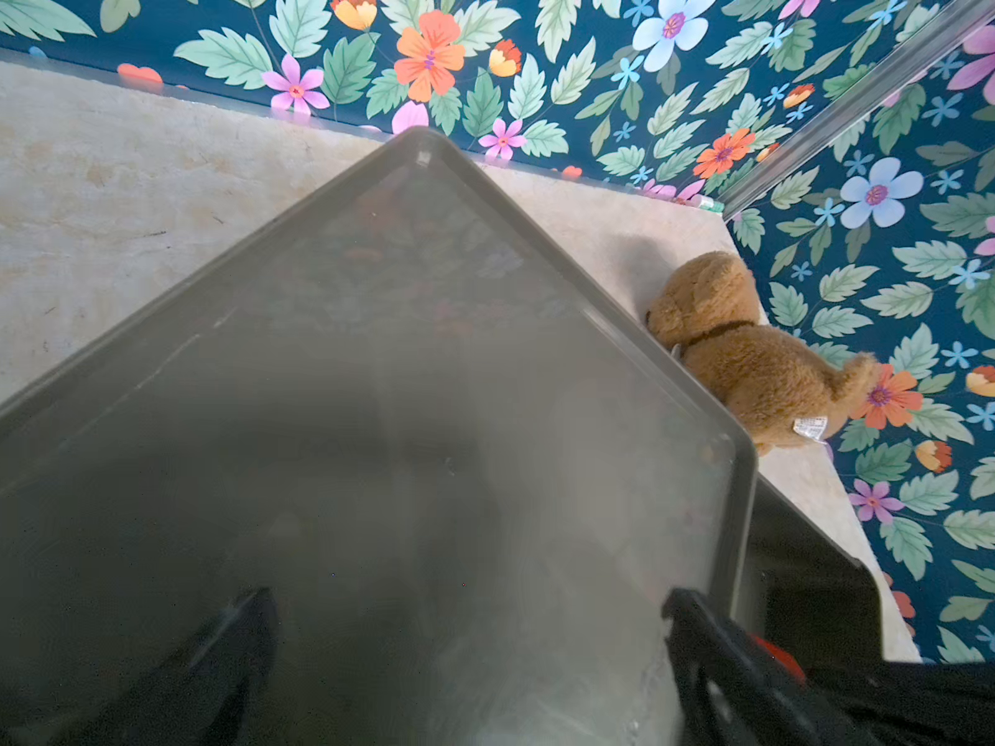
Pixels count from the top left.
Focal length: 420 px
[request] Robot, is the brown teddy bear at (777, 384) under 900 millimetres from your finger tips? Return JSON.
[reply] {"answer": true}
